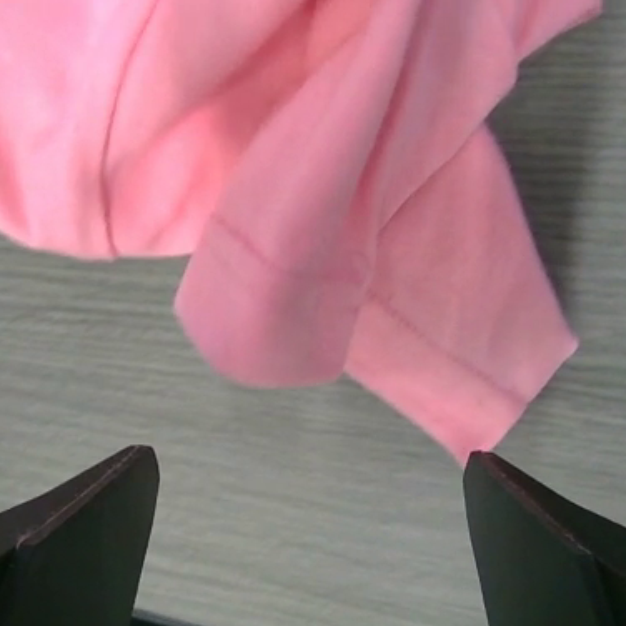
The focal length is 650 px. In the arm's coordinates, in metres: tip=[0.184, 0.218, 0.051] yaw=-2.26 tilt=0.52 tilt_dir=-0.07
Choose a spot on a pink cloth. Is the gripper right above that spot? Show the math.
Pink cloth: pixel (295, 139)
Where the gripper would land: (352, 395)
Offset right in the image ≈ -0.007 m
Offset up in the image ≈ 0.070 m
Image right, in the arm's axes = (cos(yaw), sin(yaw)) = (cos(-2.26), sin(-2.26)) = (-0.636, -0.772)
Image up, in the arm's axes = (-sin(yaw), cos(yaw)) = (0.772, -0.636)
Move = offset right × image right + offset up × image up = -0.007 × (-0.636, -0.772) + 0.070 × (0.772, -0.636) = (0.058, -0.039) m
Target = tip + move = (0.184, 0.218) + (0.058, -0.039) = (0.242, 0.179) m
Length of the move = √(0.058² + (-0.039)²) = 0.070 m
Lined up (within 0.02 m)? 0.070 ≥ 0.02, so no
